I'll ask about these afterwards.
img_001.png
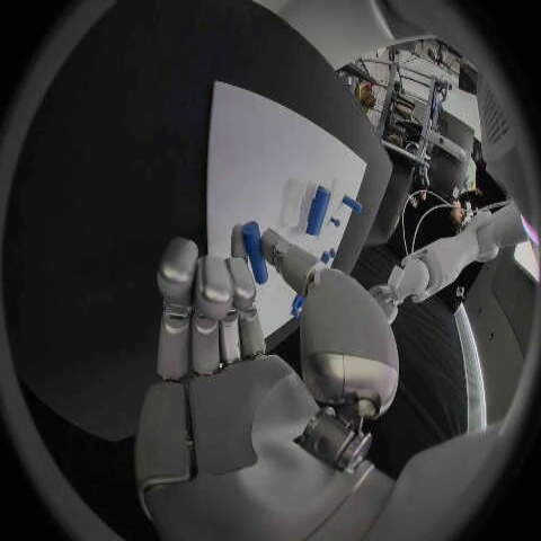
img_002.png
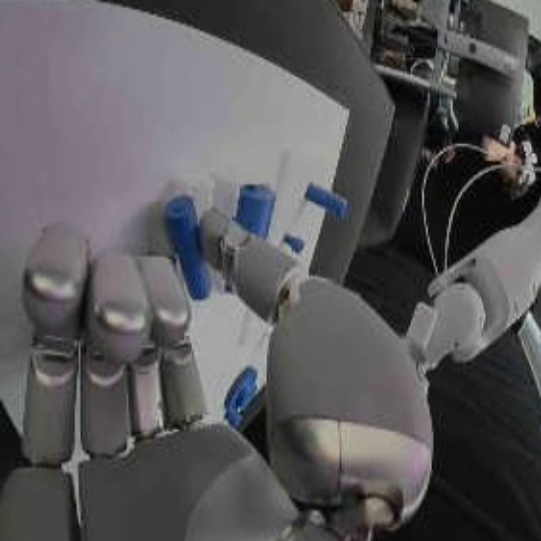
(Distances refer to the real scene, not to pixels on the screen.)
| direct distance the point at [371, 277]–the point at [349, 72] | 1984 millimeters |
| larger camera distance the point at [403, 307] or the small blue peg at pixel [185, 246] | The point at [403, 307] |
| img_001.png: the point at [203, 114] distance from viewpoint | 97 millimeters |
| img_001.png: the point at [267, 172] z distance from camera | 166 millimeters |
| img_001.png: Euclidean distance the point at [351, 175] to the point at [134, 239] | 398 millimeters |
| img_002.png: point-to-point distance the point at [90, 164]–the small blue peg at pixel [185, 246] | 60 millimeters |
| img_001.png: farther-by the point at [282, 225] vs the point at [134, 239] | 117 millimeters |
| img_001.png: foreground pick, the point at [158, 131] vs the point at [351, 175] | The point at [158, 131] |
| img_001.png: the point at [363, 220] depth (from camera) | 503 millimeters |
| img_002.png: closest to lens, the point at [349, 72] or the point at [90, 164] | The point at [90, 164] |
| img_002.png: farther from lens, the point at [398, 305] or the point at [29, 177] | The point at [398, 305] |
